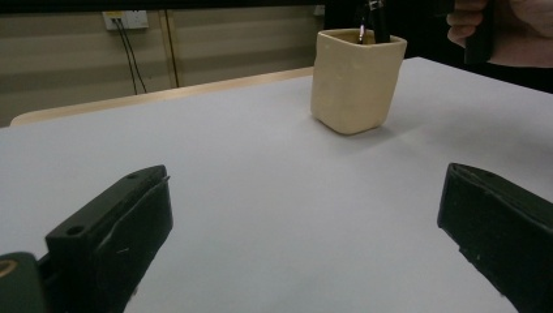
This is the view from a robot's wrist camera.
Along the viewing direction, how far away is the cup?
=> 29.7 cm
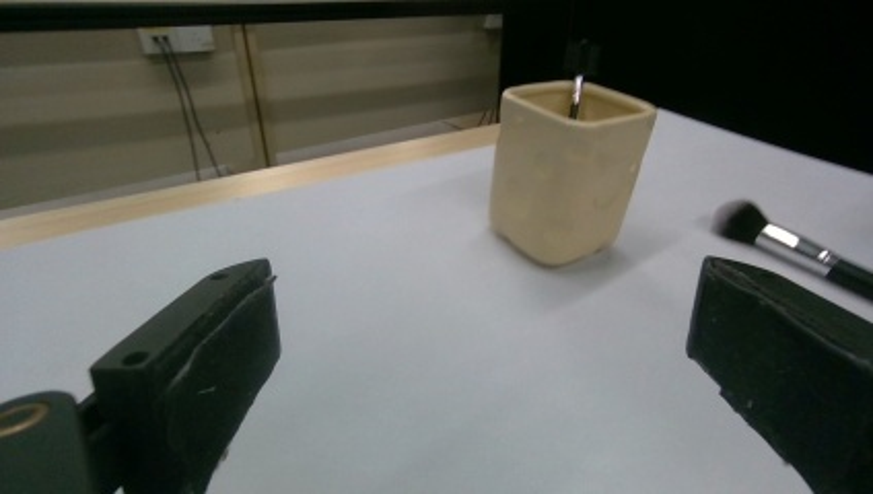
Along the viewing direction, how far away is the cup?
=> 26.9 cm
